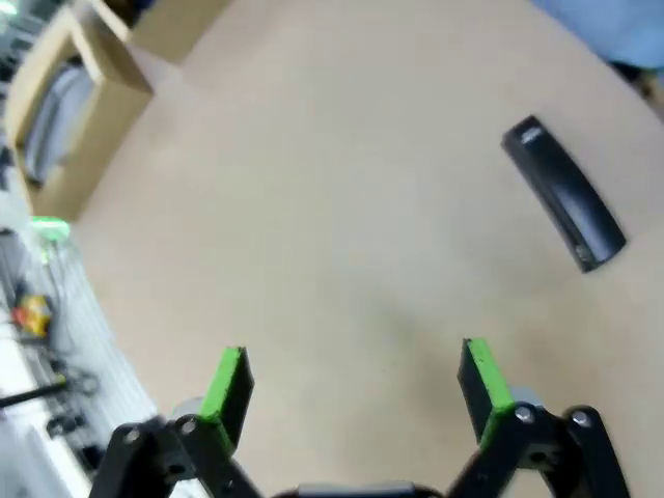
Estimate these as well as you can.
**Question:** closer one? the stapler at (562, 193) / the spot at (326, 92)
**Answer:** the stapler at (562, 193)

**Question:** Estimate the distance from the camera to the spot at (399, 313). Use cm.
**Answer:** 29.7 centimetres

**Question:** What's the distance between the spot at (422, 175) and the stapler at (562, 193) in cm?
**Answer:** 11.3 centimetres

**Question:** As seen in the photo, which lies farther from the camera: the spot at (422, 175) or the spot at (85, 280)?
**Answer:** the spot at (85, 280)

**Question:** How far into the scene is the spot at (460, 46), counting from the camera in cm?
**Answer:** 27.2 centimetres

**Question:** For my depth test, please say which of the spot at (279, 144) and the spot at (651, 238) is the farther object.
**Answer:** the spot at (279, 144)

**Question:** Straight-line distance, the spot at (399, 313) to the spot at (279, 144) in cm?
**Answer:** 18.7 centimetres

